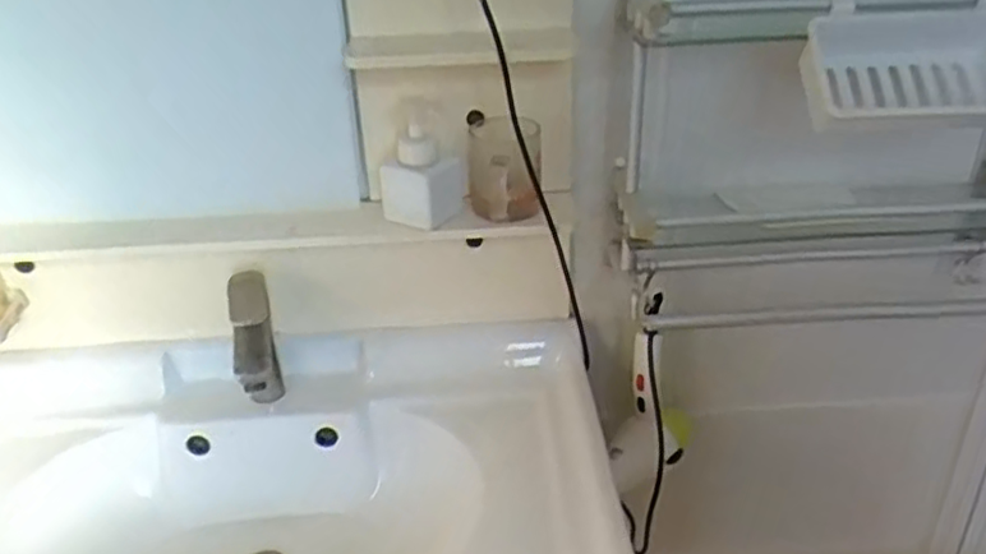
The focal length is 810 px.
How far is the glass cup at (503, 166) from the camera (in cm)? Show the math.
Endpoints: (503, 116), (503, 221)
Physical size: about 11.6 cm
Size in the image = 221 - 116 = 105 px
Depth = focal length * physical size / size in the image = 810 * 11.6 / 105 = 89.5 cm
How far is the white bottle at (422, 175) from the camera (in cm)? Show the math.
Endpoints: (418, 121), (418, 229)
Physical size: about 11.9 cm
Size in the image = 229 - 121 = 108 px
Depth = focal length * physical size / size in the image = 810 * 11.9 / 108 = 89.2 cm
